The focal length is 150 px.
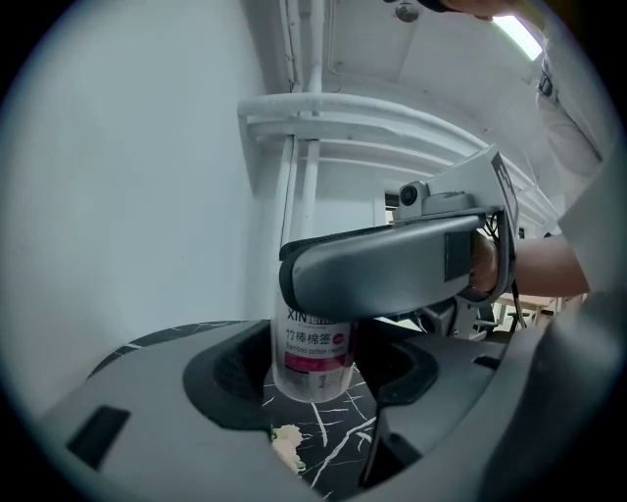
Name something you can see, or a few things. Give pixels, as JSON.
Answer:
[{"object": "pink label", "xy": [315, 351]}]

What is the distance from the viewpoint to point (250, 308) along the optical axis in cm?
120.7

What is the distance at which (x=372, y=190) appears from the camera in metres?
1.238

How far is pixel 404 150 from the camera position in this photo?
3.649ft

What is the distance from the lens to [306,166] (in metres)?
1.074

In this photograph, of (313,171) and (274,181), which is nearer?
(313,171)

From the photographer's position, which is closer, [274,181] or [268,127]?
[268,127]

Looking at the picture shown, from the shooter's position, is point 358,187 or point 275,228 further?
point 358,187

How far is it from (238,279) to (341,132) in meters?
1.395

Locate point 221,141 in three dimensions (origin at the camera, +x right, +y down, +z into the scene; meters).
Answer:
(-0.542, -0.653, 0.680)

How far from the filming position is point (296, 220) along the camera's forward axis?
104.9 centimetres

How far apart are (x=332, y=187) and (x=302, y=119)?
602mm

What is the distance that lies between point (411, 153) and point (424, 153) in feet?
0.493

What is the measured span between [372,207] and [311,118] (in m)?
0.880

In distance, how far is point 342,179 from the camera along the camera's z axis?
1236 mm

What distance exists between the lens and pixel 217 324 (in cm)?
61.3

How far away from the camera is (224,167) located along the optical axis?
2.533 feet

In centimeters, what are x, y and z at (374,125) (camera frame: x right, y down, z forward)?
(46.5, -94.9, 87.6)
